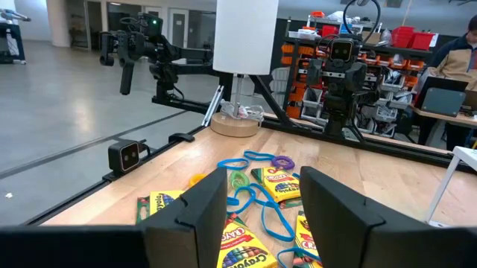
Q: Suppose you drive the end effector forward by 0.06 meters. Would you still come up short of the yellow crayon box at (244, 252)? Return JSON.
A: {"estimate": true}
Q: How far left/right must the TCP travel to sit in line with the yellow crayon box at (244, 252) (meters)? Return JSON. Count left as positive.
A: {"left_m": 0.006}
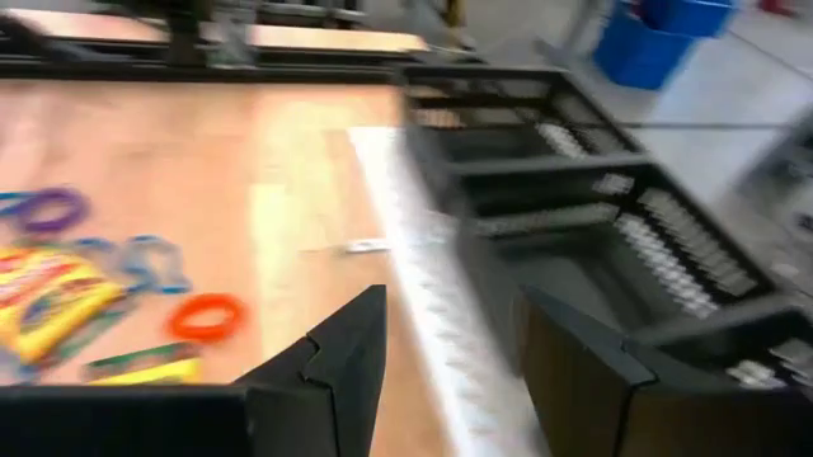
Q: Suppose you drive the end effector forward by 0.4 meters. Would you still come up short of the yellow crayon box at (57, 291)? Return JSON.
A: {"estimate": false}
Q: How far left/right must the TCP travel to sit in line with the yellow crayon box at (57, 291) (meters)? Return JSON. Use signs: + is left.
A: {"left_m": 0.284}
